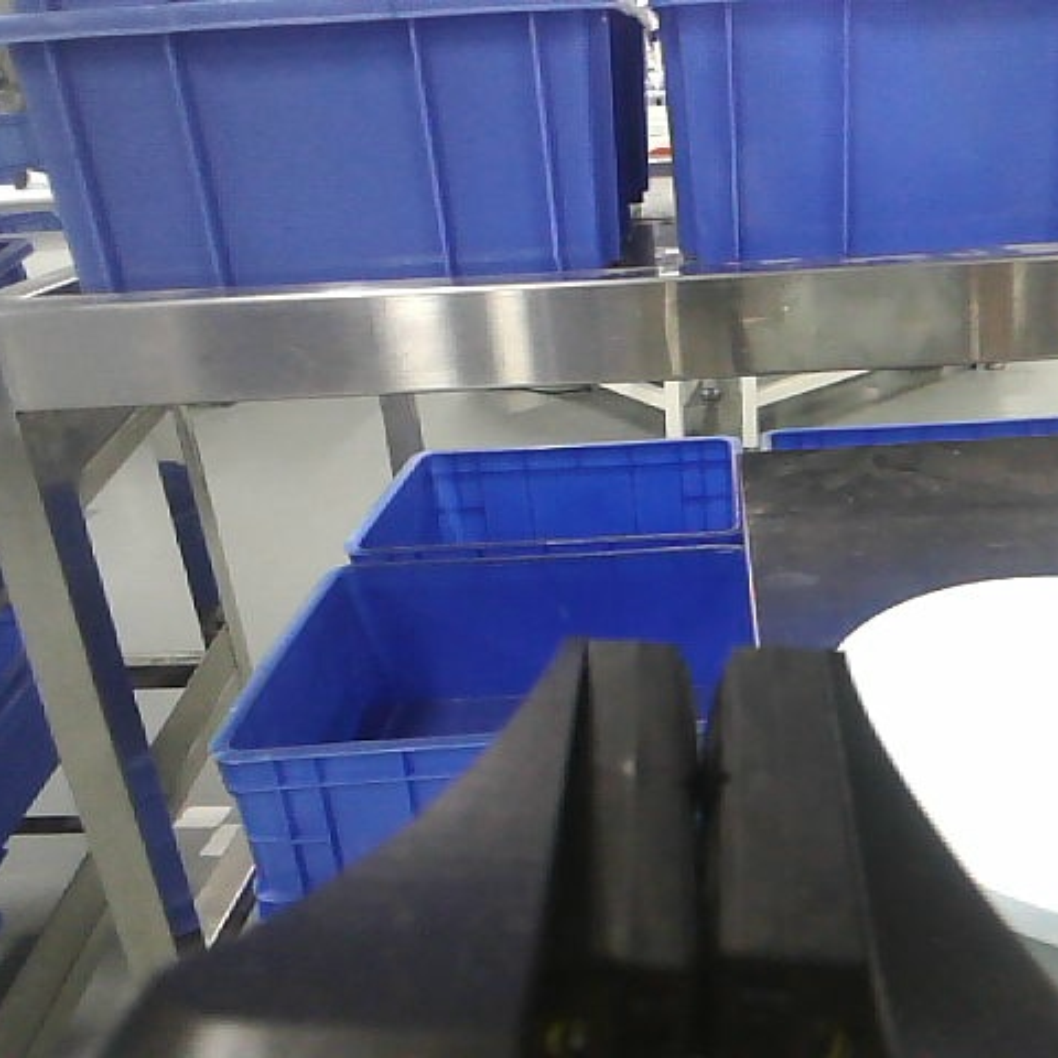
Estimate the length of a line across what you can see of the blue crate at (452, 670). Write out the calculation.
Actual size ≈ 50.8 cm
Edges: (224, 779), (712, 548)
Size in the image = √((712 - 224)² + (779 - 548)²) = 540 px
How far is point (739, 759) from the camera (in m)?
0.092
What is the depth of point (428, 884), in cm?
7.2
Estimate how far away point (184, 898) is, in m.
0.831
